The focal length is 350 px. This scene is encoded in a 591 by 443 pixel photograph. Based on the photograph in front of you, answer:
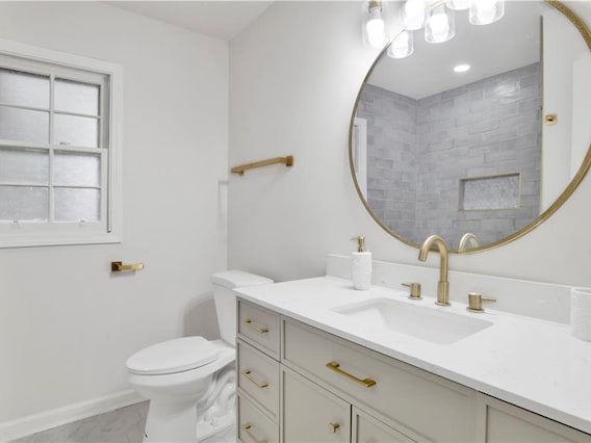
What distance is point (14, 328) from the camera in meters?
1.85

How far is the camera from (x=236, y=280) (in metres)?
1.98

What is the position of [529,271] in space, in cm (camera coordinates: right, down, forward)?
(72, 15, 109)

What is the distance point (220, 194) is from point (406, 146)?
1.54 metres

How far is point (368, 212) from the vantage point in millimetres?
1558

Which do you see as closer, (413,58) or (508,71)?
(508,71)

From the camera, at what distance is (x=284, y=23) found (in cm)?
205

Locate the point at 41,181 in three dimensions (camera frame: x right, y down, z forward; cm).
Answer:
(-148, -23, 196)

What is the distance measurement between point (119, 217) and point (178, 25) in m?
1.37

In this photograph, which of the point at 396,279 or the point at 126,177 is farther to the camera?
the point at 126,177

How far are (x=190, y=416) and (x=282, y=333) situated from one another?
37.1 inches

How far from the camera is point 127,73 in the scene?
85.6 inches

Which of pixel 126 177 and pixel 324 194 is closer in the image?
pixel 324 194

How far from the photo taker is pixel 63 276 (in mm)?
1990

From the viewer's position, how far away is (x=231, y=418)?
6.41ft

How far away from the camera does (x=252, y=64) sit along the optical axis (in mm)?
2336

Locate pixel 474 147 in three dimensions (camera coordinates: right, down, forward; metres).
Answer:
(0.62, -0.26, 1.22)

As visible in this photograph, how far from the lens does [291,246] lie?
2002 millimetres

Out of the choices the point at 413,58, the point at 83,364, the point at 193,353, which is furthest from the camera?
the point at 83,364

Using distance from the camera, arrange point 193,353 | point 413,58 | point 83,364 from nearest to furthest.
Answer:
point 413,58 → point 193,353 → point 83,364

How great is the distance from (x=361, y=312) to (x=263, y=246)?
109cm

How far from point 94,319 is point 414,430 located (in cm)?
199

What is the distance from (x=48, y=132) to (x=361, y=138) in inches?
70.6
